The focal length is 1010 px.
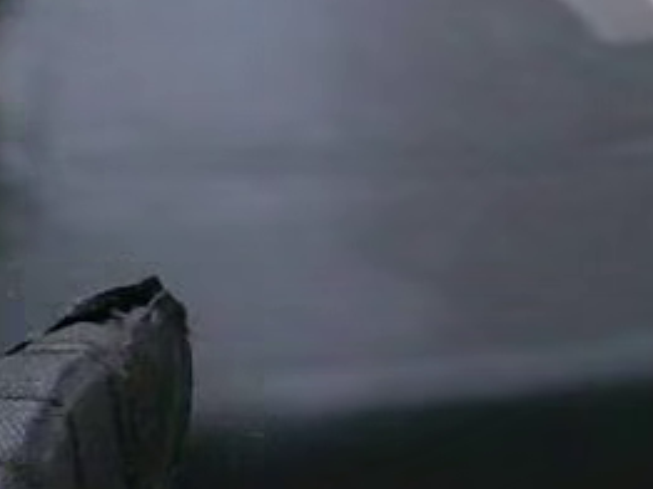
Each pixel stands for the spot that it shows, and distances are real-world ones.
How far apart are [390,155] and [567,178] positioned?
5.3cm

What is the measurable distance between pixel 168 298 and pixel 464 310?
0.517 feet

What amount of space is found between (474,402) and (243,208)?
87 millimetres

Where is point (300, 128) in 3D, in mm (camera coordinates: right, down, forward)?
(-7, -35, 308)

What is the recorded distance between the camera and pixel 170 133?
0.302 meters

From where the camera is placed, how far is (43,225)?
0.267m

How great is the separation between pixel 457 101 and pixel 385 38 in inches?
1.81

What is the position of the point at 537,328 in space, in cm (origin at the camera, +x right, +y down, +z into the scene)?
(5.3, 2.1, 25.0)

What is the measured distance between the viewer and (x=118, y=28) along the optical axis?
1.160 ft

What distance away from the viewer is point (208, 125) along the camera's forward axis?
307mm

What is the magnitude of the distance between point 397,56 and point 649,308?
0.445 feet

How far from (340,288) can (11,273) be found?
79mm

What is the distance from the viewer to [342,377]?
23.3cm

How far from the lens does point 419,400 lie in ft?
0.749

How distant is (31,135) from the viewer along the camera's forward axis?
0.300 metres

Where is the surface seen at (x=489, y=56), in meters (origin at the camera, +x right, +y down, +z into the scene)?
(0.058, -0.066, 0.354)

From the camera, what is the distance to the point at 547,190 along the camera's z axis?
290mm

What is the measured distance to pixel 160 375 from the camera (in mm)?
100
